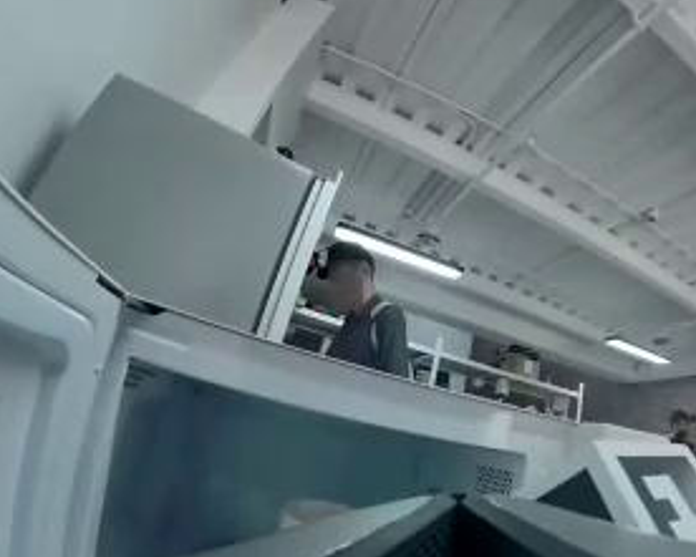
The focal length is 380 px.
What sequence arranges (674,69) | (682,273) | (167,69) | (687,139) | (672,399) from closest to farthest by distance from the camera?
(167,69), (674,69), (687,139), (682,273), (672,399)

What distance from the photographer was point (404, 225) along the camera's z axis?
3.40 metres

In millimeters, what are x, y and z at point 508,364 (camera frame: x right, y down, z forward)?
(1449, 795, 3232)

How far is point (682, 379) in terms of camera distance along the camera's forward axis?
276.1 cm

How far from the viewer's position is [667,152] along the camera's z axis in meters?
1.64

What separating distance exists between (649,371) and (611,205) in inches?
88.33

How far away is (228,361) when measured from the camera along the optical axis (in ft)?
0.71

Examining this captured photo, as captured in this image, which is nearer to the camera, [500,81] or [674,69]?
[674,69]

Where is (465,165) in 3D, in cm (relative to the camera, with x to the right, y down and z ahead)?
(71.0, -73.9, 231.7)

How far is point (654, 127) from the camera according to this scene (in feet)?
5.12

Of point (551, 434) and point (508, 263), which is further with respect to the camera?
point (508, 263)

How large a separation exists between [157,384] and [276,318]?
0.42 m

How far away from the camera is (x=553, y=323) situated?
348.3cm

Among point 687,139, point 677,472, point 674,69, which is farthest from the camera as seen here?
point 687,139

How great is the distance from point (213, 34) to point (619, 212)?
8.407 ft

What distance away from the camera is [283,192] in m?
0.79

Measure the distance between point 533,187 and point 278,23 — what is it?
181.4 cm

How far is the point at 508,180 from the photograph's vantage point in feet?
7.66

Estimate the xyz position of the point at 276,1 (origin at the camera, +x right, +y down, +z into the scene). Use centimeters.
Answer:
(-40.0, -127.0, 165.4)

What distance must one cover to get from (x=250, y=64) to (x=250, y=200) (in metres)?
1.11

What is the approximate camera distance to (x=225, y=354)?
0.715ft

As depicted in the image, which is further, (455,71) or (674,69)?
(455,71)

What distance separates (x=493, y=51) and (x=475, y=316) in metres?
2.64
